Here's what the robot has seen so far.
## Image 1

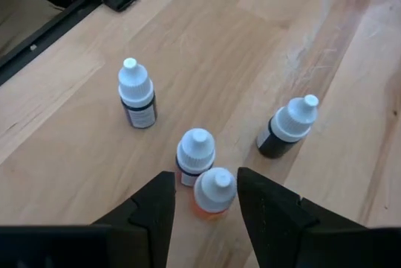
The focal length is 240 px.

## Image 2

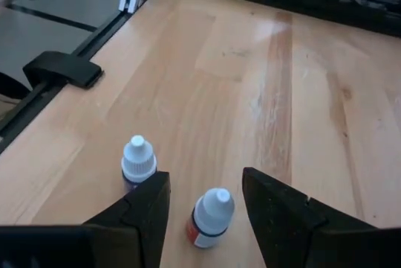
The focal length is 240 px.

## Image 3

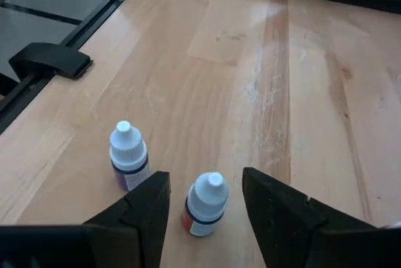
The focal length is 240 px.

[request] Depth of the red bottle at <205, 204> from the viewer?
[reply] ~0.10 m
